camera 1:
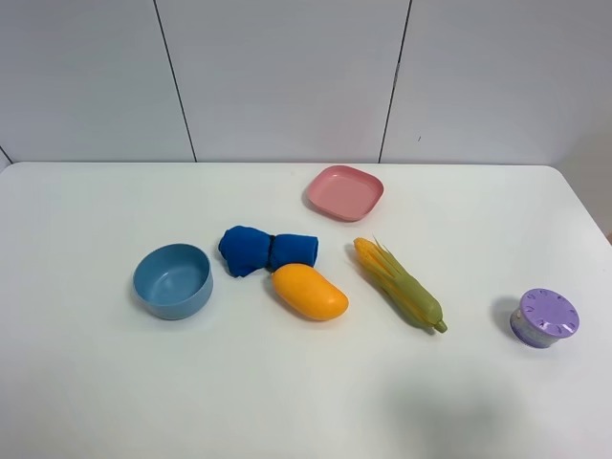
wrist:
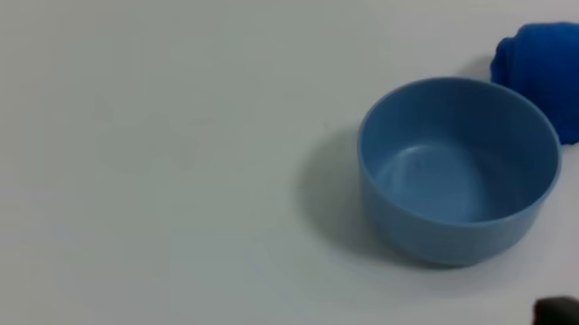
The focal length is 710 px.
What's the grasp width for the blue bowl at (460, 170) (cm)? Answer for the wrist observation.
The physical width of the blue bowl at (460, 170) comes out to 10.7 cm.

